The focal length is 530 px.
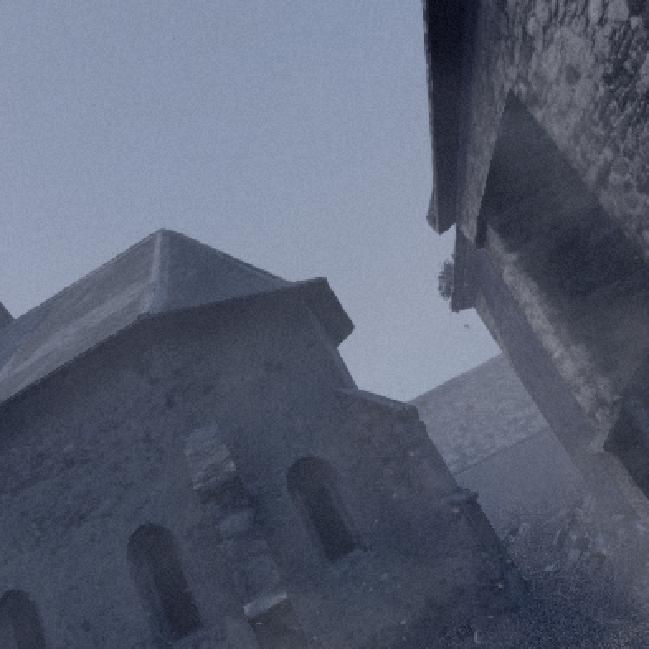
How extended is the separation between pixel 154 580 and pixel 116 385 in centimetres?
349

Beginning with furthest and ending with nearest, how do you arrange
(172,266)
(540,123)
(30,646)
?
1. (172,266)
2. (30,646)
3. (540,123)

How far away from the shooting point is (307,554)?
854 centimetres

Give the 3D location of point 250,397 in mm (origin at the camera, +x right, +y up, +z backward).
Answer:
(-1414, -1396, -9697)

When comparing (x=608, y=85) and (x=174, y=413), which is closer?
(x=608, y=85)

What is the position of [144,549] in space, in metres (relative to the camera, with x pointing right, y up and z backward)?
(-3.13, -3.92, -8.68)

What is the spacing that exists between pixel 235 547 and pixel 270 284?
5868mm

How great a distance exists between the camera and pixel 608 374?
506 centimetres

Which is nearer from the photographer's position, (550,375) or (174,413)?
(174,413)

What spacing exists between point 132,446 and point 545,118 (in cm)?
781

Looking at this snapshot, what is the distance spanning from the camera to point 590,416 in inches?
213

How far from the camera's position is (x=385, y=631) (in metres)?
8.37

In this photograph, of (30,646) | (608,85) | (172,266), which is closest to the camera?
(608,85)

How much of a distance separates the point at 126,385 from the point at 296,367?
128 inches

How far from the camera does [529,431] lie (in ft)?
108

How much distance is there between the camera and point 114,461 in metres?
9.03

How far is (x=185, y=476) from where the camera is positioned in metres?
8.68

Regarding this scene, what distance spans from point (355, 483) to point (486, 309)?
24.3ft

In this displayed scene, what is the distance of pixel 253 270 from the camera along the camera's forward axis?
40.1 ft

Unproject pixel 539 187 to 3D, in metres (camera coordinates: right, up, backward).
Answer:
(2.15, 1.35, -5.64)

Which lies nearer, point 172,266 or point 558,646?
point 558,646

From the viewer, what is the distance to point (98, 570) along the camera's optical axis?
8526mm

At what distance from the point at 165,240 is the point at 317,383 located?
6.18m
